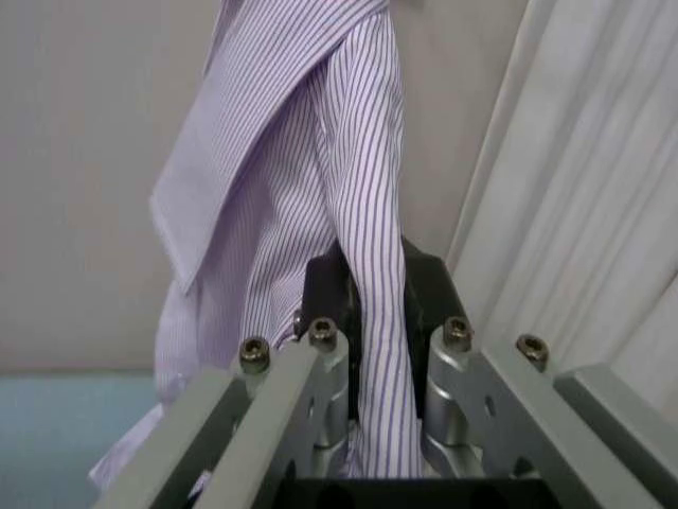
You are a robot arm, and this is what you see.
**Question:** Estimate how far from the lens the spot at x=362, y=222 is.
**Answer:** 11.7cm.

